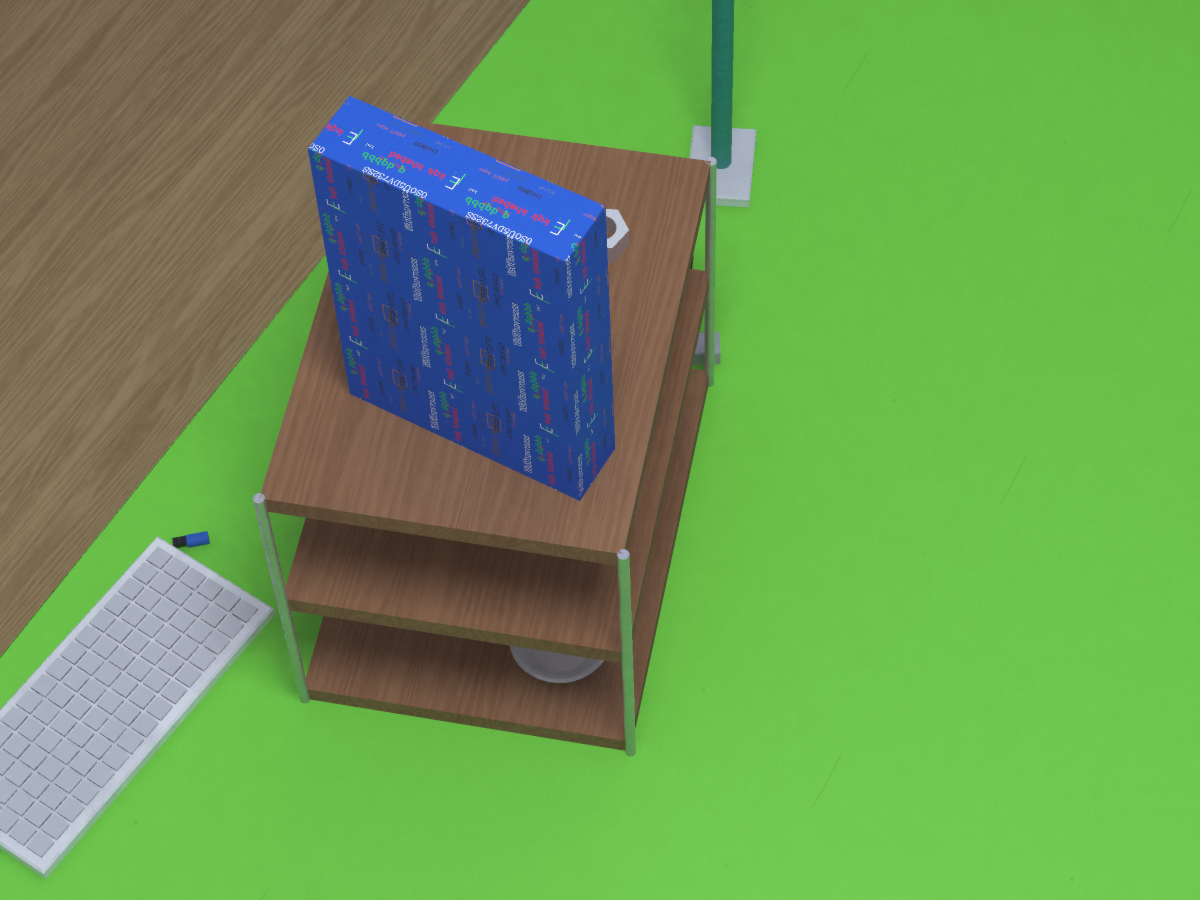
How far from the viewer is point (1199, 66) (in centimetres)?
283.9

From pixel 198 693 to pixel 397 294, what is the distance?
51.9cm

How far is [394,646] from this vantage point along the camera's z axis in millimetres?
2489

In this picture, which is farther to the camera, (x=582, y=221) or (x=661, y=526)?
(x=661, y=526)

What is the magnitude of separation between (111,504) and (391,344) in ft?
4.294

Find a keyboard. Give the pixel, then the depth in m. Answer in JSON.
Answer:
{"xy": [114, 697], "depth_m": 2.470}

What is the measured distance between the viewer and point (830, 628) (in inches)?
98.73

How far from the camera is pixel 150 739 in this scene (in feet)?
8.040

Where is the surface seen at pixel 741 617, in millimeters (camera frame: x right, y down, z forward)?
(121, 143, 2516)

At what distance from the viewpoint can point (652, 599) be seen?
2.507m

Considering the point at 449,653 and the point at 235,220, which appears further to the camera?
the point at 235,220

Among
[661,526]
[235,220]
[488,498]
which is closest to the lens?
[488,498]

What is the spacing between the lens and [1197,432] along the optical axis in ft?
8.555

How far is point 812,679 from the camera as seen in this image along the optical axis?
2.481 meters

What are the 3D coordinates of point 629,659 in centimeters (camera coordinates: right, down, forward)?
(2.3, 16.5, 230.9)

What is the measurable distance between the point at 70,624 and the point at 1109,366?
95.0cm

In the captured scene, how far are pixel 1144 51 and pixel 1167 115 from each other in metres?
0.082

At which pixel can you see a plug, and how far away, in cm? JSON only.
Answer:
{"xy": [191, 540], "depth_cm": 256.2}

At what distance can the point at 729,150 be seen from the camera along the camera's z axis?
2.749 m
